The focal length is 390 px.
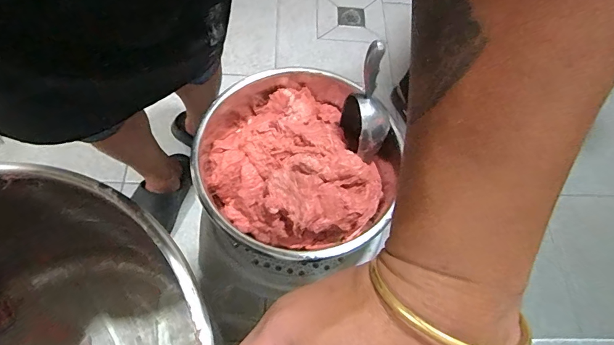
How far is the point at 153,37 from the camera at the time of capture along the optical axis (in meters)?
0.492

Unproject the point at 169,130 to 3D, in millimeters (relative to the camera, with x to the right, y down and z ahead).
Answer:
(-391, -118, 1105)

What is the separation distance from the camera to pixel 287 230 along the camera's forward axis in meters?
0.485

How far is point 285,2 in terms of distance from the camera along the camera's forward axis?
1.440 metres

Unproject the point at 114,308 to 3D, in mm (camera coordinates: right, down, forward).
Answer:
(-308, 219, 625)

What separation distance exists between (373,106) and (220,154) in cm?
20.8

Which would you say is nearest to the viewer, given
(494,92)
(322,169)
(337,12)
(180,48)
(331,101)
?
(494,92)

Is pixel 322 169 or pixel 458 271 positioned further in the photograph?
pixel 322 169

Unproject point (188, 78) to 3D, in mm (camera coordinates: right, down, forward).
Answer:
(-174, -138, 572)

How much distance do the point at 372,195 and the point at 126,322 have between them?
438 mm

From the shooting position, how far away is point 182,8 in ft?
1.640

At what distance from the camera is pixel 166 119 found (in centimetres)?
110.1

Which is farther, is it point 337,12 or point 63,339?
point 337,12

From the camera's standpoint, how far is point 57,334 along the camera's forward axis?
1.992 feet

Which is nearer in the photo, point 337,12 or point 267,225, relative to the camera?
point 267,225

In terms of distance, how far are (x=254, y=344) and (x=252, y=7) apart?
4.504 ft

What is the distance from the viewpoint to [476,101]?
5.22 inches

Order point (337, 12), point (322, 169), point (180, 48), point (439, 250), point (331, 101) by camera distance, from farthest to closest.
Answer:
point (337, 12)
point (331, 101)
point (180, 48)
point (322, 169)
point (439, 250)

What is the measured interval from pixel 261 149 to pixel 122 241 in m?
0.317

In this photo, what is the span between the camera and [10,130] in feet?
1.895

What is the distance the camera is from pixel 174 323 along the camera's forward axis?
2.044 ft

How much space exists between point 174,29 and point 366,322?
1.563 feet

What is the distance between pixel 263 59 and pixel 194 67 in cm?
75.5
